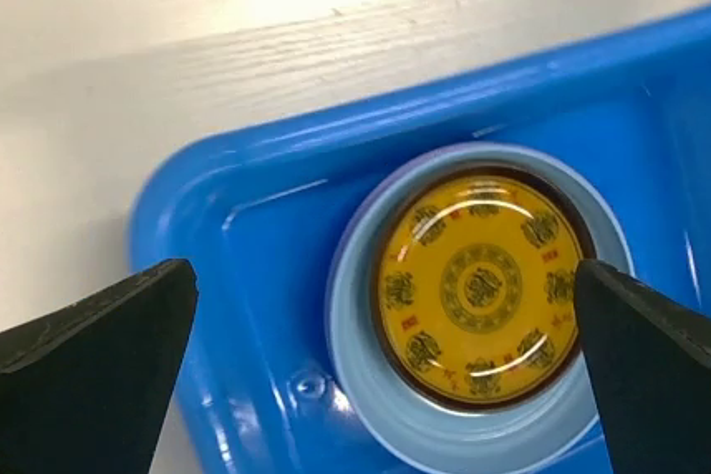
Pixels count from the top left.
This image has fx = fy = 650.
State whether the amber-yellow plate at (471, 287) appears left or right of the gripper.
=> right
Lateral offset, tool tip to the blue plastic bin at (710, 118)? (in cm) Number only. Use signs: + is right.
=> +20.7
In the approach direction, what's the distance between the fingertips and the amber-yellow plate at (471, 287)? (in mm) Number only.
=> 125
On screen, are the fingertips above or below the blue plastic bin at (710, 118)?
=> below
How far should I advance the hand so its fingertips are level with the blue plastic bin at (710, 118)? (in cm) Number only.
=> 24.0
